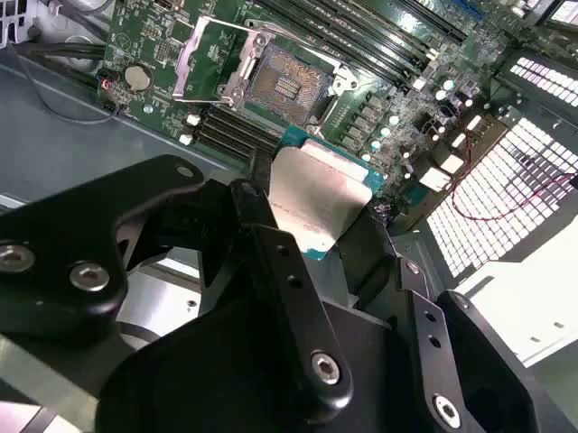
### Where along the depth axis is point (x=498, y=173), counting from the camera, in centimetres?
I'd estimate 26.7 cm.

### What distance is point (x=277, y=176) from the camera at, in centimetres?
Maybe 14.0 cm.

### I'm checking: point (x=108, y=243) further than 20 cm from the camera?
Nope.

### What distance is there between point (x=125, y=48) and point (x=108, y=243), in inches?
About 10.8 in, straight-line.

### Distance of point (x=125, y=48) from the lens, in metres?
About 0.284 m.

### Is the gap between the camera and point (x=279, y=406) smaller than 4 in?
Yep.

